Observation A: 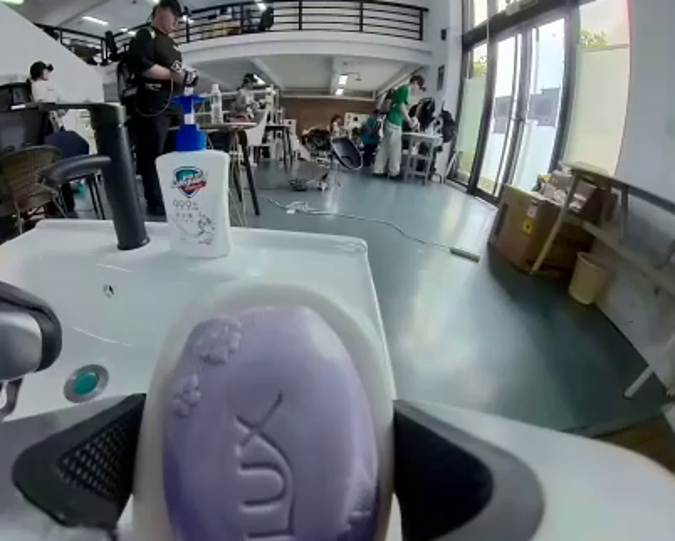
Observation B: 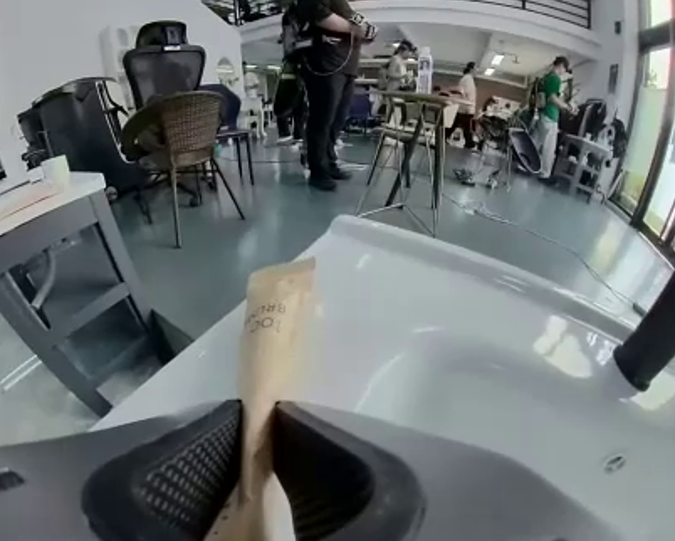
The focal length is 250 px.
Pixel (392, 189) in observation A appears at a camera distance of 3.29 m.
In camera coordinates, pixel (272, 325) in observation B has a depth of 0.12 m.
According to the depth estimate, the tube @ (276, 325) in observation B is 0.12 m from the camera.
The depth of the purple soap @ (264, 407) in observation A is 0.06 m.
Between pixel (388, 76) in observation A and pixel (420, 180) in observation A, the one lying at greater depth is pixel (388, 76) in observation A.
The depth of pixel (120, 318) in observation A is 0.22 m.
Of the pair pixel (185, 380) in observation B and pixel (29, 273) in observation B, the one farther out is pixel (29, 273) in observation B.
